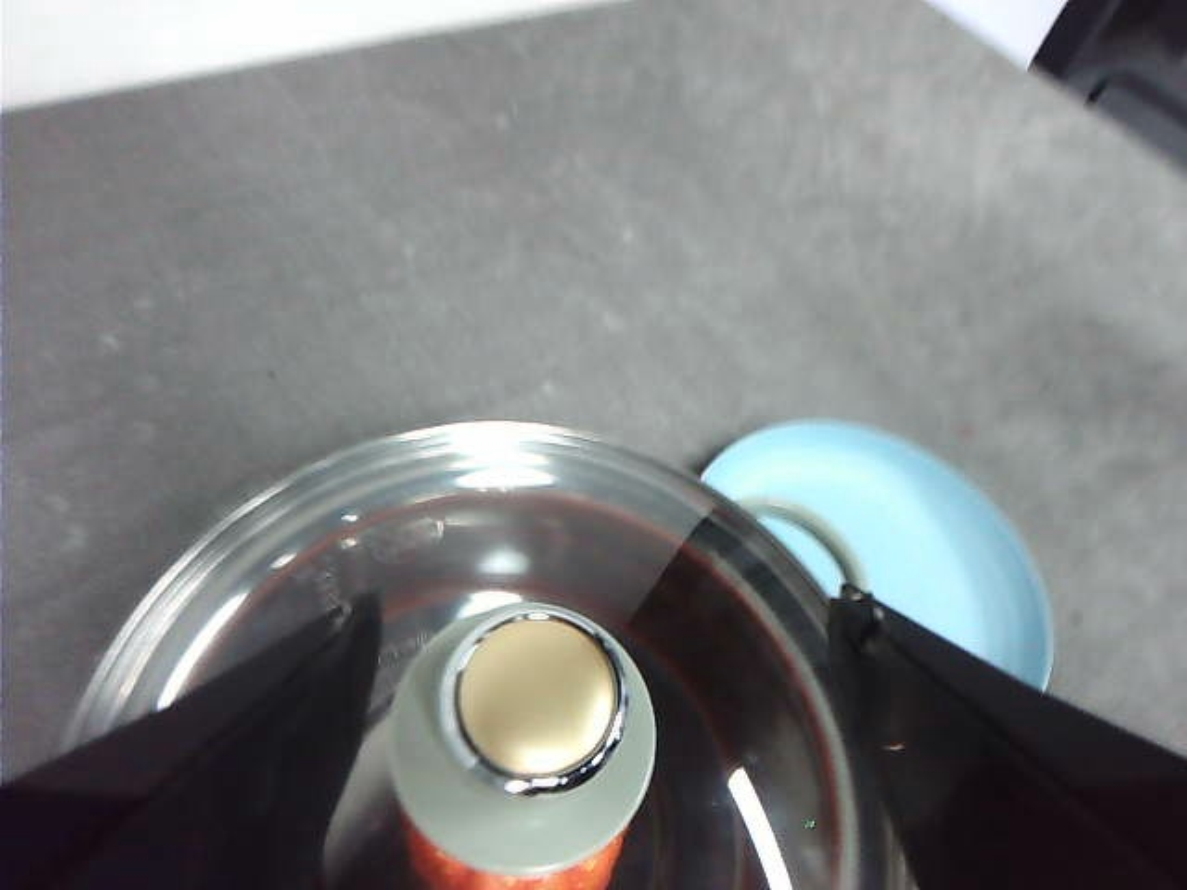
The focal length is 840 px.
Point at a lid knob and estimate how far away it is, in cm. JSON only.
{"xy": [535, 714], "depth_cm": 20.0}
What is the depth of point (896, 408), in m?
0.55
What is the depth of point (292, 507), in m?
0.28
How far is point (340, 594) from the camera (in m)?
0.31
